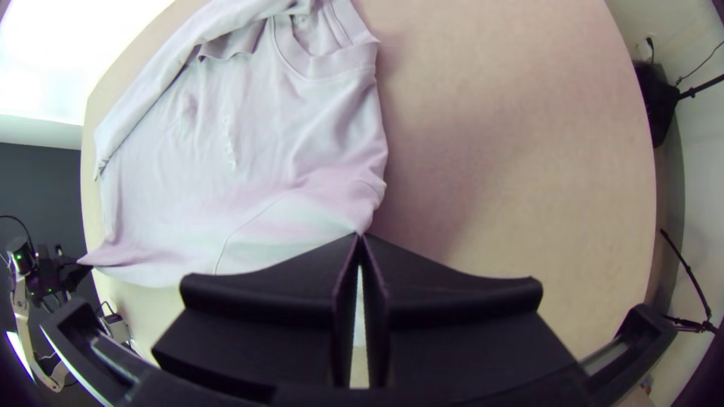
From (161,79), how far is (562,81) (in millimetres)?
445

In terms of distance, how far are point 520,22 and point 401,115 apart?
0.137 meters

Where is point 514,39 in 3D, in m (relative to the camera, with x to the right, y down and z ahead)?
(0.125, -0.108, 0.162)

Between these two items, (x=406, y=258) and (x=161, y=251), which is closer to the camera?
(x=406, y=258)

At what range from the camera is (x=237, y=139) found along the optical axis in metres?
0.226

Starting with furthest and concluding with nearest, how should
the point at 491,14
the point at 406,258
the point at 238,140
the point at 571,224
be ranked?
the point at 238,140, the point at 491,14, the point at 571,224, the point at 406,258

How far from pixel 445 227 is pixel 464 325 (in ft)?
0.474

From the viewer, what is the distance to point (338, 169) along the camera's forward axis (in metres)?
0.180

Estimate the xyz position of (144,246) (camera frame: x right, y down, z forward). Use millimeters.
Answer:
(-305, 105, 258)

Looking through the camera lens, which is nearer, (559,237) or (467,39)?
(559,237)

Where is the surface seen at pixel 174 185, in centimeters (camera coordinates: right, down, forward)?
(-22.6, 1.6, 25.5)

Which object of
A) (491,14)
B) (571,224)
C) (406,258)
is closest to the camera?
(406,258)

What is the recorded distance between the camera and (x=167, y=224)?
25.3cm

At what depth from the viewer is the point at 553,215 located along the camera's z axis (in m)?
0.152

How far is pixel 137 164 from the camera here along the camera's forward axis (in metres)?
0.287

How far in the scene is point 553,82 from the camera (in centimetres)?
15.3

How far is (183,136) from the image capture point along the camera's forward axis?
253 millimetres

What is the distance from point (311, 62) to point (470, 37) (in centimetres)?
13.3

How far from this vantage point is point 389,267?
2.49 inches

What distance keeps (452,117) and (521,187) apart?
72mm

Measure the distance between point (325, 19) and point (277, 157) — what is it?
0.438 feet

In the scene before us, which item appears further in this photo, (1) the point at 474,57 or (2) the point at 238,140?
(2) the point at 238,140

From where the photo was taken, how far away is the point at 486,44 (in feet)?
0.555
